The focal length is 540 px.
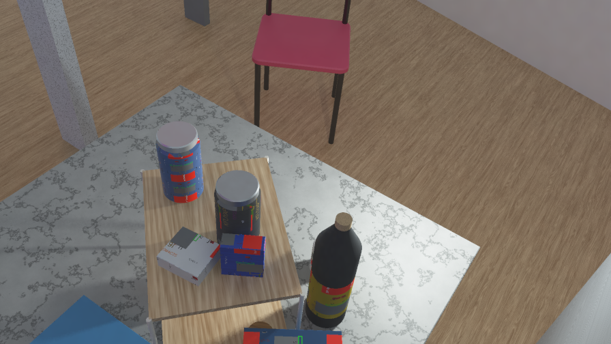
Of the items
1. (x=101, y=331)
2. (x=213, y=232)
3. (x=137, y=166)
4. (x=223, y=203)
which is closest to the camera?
(x=223, y=203)

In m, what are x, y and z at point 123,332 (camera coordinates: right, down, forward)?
(-0.353, 0.312, 1.048)

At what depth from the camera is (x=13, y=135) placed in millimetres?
2596

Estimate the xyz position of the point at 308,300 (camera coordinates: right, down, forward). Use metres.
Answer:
(0.006, 0.266, 1.115)

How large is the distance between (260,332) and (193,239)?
193 millimetres

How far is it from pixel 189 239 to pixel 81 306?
329 millimetres

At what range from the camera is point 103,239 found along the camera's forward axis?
125.0 cm

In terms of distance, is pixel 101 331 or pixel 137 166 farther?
pixel 137 166

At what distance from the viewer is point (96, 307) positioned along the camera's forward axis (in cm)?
108.0

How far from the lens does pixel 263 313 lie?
114.0 cm

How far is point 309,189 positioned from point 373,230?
20.2cm

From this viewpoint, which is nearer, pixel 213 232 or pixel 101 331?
pixel 213 232

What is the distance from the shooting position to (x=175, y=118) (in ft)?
5.119

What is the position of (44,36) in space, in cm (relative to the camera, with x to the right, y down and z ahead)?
(-102.4, -53.1, 211.7)

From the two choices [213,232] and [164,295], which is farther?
[213,232]

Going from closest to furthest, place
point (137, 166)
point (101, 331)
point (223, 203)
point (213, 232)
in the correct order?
point (223, 203)
point (213, 232)
point (101, 331)
point (137, 166)

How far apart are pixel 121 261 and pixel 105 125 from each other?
1.653 metres

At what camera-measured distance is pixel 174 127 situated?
0.948 metres

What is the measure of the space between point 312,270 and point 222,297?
0.216 m

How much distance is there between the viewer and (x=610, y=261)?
1.086 m

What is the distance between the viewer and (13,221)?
1.264 metres

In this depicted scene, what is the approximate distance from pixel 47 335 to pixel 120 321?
13.4cm

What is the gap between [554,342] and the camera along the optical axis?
3.917 ft
